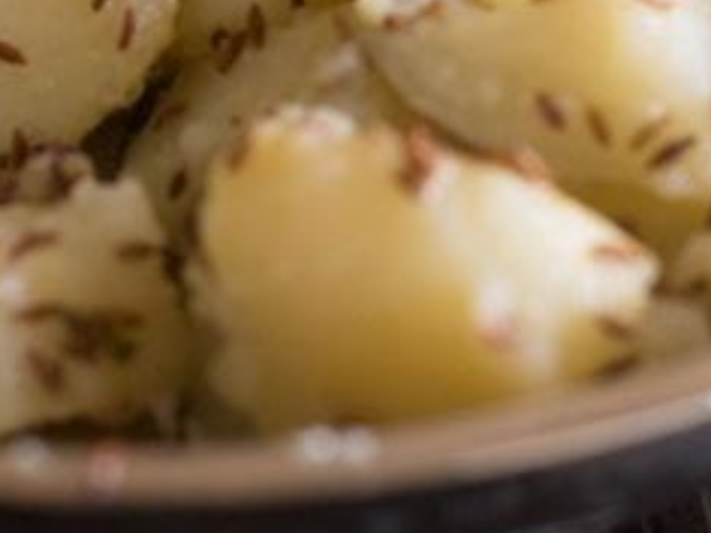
Along the camera's viewing axis, the diced potato at (402, 278) is 31.1 cm out.
Pixel (495, 326) sits 31.0 cm from the camera.
Pixel (366, 37) appears at a camera distance of 34.8 cm.
